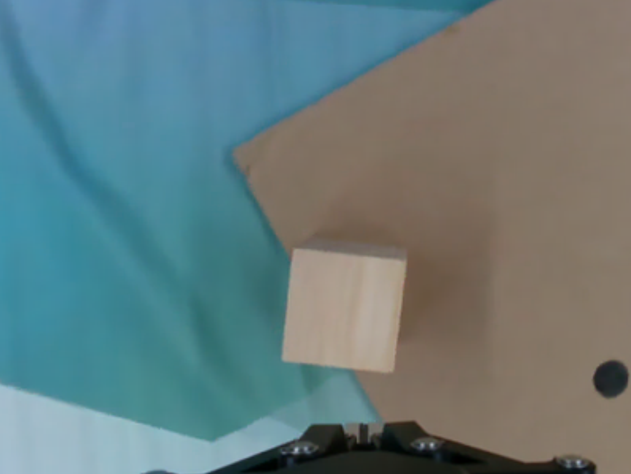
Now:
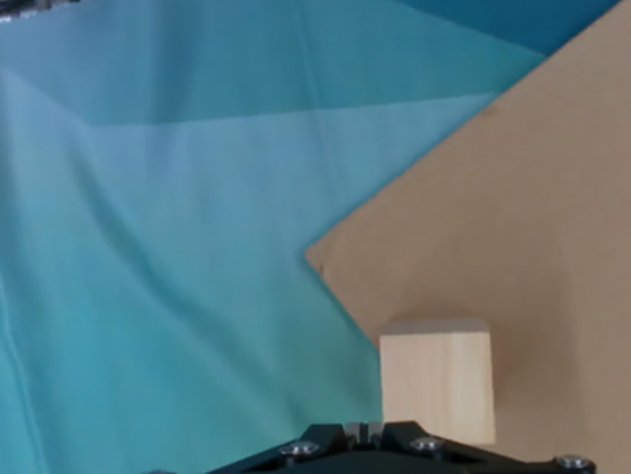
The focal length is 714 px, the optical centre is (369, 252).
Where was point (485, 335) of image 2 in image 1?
[402, 264]
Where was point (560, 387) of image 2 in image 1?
[471, 328]
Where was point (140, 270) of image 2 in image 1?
[53, 139]
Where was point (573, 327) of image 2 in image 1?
[495, 271]
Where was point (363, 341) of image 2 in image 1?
[279, 252]
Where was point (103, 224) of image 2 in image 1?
[19, 82]
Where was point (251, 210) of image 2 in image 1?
[182, 94]
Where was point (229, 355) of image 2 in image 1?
[137, 245]
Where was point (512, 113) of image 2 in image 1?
[474, 38]
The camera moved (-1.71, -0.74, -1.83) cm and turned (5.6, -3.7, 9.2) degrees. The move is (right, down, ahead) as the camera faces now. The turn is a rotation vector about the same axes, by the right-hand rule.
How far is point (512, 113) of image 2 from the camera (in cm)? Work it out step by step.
Same point in image 1: (474, 38)
Lens distortion: small
Without the rotation = (474, 38) rotated by (-5.6, 3.7, -9.2) degrees = (489, 93)
Disparity in x = 489 - 512 = -23 px
Pixels from centre = 489 - 369 = 120 px
Depth = (focal length * move right - pixels from centre * move ahead) / disparity = (714 * (-1.71) - 120 * (-1.83)) / (-23) = (-1220.94 - (-219.6)) / (-23) = -1001.34 / (-23) = 43.5 cm
